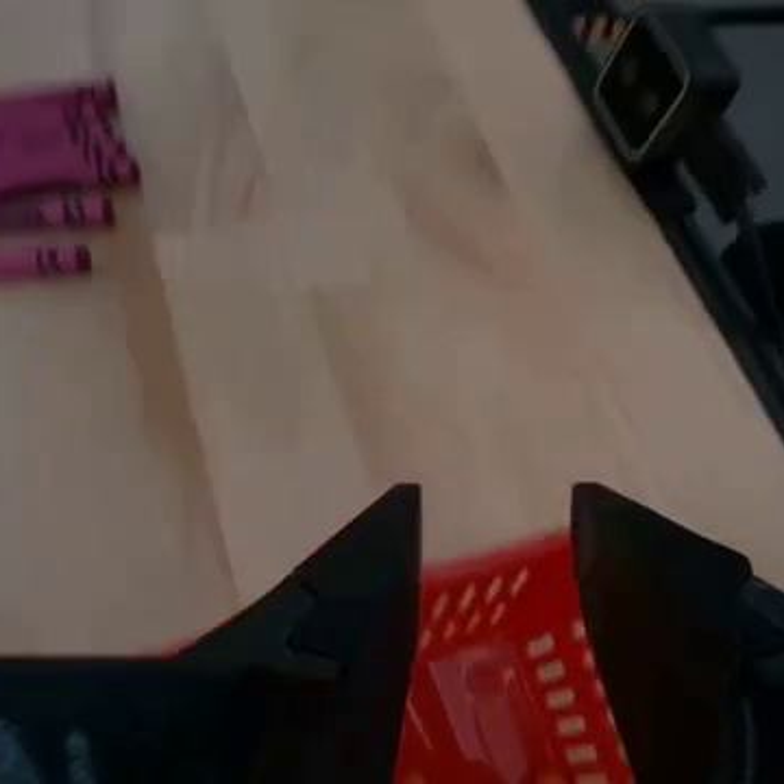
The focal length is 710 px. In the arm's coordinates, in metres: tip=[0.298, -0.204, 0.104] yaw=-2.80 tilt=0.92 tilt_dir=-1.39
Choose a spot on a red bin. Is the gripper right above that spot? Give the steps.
Red bin: pixel (495, 665)
Where the gripper would land: (408, 663)
Error right in the picture ≈ 0.024 m
Error up in the picture ≈ 0.000 m
Picture right, in the arm's axes = (cos(yaw), sin(yaw)) = (cos(-2.80), sin(-2.80)) = (-0.942, -0.335)
Picture up, in the arm's axes = (-sin(yaw), cos(yaw)) = (0.335, -0.942)
Move = error right × picture right + error up × picture up = 0.024 × (-0.942, -0.335) + 0.000 × (0.335, -0.942) = (-0.023, -0.008) m
New position = tip + move = (0.298, -0.204) + (-0.023, -0.008) = (0.275, -0.212) m
Distance to move = √((-0.023)² + (-0.008)²) = 0.024 m
Lined up (within 0.02 m)? 0.024 ≥ 0.02, so no
